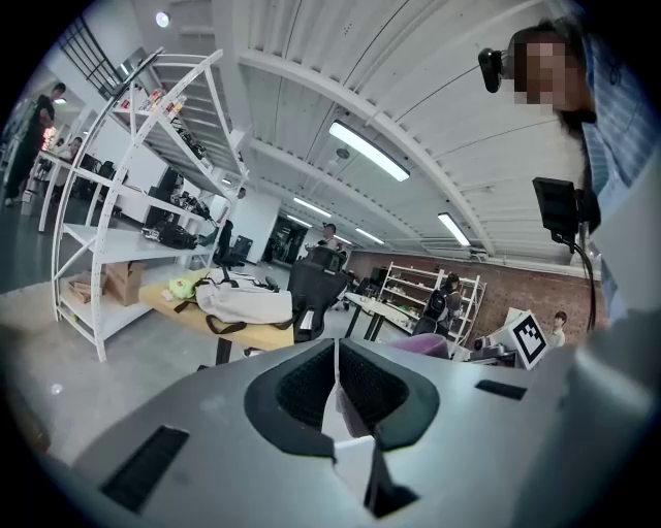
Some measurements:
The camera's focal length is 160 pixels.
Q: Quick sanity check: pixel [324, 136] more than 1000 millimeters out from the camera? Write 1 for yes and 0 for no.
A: 1
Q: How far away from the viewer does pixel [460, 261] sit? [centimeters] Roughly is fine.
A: 367 centimeters
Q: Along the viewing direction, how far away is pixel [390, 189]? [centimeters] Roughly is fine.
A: 289 centimeters
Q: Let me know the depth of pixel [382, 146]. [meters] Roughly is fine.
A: 1.92 meters
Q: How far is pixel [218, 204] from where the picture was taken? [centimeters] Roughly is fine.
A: 484 centimeters
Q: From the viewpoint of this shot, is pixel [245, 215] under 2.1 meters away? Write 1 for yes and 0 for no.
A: 0
